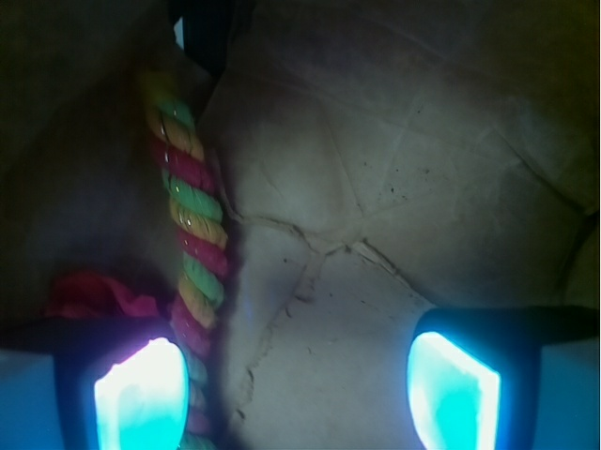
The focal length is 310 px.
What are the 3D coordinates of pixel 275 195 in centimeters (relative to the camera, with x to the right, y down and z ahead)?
(-0.4, -1.3, 12.1)

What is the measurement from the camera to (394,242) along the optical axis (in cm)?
11.1

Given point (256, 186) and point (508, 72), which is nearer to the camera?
point (508, 72)

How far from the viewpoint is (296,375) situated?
0.372ft

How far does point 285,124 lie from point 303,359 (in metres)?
0.090

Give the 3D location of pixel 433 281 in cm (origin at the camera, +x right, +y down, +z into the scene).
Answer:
(5.1, 1.8, 10.6)

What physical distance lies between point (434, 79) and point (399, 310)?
80 mm

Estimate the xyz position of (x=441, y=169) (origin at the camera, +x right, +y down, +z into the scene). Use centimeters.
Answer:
(5.6, -2.2, 10.9)

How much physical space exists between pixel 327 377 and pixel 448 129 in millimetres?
99

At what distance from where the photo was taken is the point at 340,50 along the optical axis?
10.5 centimetres

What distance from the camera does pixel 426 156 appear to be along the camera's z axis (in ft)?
0.362

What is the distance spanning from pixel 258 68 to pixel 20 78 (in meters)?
0.080

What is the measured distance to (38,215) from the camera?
9.8 centimetres

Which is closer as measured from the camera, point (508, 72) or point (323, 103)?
point (508, 72)

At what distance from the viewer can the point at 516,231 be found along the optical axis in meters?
0.102

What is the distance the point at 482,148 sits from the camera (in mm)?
106

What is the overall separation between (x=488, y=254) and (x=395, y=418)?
0.214 feet

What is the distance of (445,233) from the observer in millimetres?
107

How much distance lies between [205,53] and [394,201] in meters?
0.090

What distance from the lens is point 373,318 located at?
0.110m
